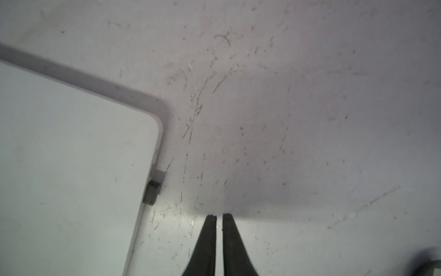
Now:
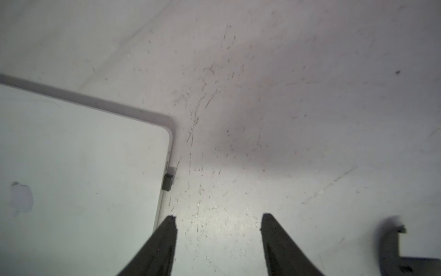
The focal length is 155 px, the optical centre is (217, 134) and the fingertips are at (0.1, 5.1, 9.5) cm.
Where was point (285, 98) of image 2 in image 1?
[324, 91]
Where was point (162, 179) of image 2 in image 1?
[145, 189]
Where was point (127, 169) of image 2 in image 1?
[93, 172]
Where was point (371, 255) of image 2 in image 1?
out of view
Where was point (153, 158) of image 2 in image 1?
[133, 159]
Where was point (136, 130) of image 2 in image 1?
[108, 115]
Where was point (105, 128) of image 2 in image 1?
[59, 108]
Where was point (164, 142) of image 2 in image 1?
[150, 136]
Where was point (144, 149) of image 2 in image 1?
[120, 144]
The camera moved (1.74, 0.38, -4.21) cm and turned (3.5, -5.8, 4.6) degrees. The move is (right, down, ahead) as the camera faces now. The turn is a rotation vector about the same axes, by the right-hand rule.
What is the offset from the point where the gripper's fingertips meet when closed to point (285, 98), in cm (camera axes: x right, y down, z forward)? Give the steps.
In image 1: (324, 91)
Lens distortion: small
Without the rotation = (324, 91) rotated by (-3.5, 5.8, -4.6) degrees = (343, 89)
Disparity in x = 343 - 285 = 58 px
Pixels from centre = 343 - 217 = 126 px
Depth = (focal length * move right - pixels from centre * move ahead) / disparity = (155 * 1.74 - 126 * (-4.21)) / 58 = (269.7 - (-530.46)) / 58 = 800.16 / 58 = 13.8 cm
Right of the camera: about 6.1 cm
Down from the camera: about -3.0 cm
From the fingertips = (right, down, depth) - fingertips = (6.1, -3.0, 13.8) - (0.1, 5.1, 9.5) = (6.0, -8.1, 4.3) cm
If I closed now, would that point be between the fingertips? no
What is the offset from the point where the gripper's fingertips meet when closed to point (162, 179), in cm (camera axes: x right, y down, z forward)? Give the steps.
In image 1: (145, 189)
Lens distortion: small
Without the rotation = (145, 189) rotated by (-3.5, 5.8, -4.6) degrees = (167, 202)
Disparity in y = 202 - 179 = 23 px
Pixels from centre = 202 - 134 = 68 px
Depth = (focal length * move down - pixels from centre * move ahead) / disparity = (155 * 0.38 - 68 * (-4.21)) / 23 = (58.9 - (-286.28)) / 23 = 345.18 / 23 = 15.0 cm
Right of the camera: about -5.3 cm
Down from the camera: about 4.1 cm
From the fingertips = (right, down, depth) - fingertips = (-5.3, 4.1, 15.0) - (0.1, 5.1, 9.5) = (-5.4, -1.0, 5.5) cm
If I closed now, would that point be between the fingertips? no
